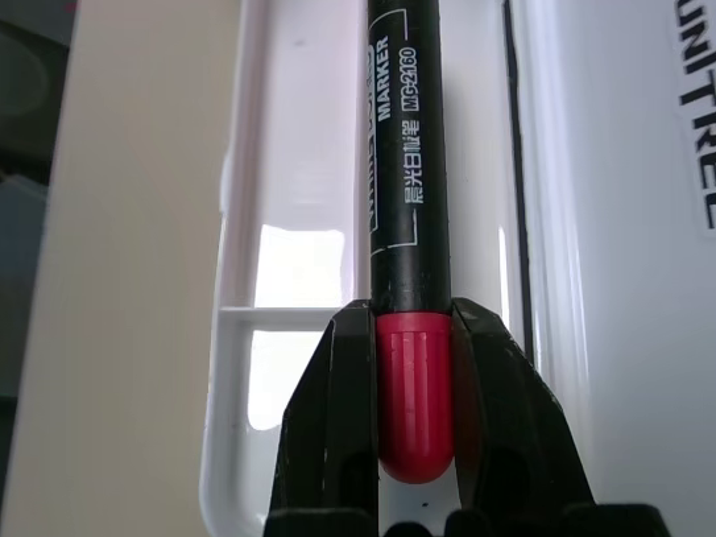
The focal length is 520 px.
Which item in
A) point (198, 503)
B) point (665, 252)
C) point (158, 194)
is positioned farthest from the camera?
point (158, 194)

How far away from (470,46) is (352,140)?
0.162 ft

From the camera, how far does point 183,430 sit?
0.468 feet

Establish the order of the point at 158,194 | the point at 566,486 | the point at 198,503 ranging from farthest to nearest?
the point at 158,194 > the point at 198,503 > the point at 566,486

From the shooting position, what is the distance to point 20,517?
0.455 feet

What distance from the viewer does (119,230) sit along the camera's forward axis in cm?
16.0

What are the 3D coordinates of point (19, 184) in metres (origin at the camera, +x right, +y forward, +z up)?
(-0.229, 0.356, 0.057)

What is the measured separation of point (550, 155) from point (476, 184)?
2.2 cm

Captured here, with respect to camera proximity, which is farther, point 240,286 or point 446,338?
point 240,286

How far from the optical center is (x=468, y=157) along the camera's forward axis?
0.157 m

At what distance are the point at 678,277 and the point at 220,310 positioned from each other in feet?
0.379

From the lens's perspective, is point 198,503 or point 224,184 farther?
point 224,184

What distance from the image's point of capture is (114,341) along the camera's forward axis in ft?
0.494

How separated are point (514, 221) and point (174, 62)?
123 mm

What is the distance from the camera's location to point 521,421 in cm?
8.2

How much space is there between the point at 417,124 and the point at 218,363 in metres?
0.084

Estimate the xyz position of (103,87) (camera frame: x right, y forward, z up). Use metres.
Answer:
(-0.084, 0.174, 0.059)

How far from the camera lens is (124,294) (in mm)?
154

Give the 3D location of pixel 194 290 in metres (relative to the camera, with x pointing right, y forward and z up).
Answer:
(-0.048, 0.154, -0.007)

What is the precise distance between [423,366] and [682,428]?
5.2cm

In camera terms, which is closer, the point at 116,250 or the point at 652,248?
the point at 652,248

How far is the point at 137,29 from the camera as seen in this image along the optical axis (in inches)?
7.08

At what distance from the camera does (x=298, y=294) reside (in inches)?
5.84
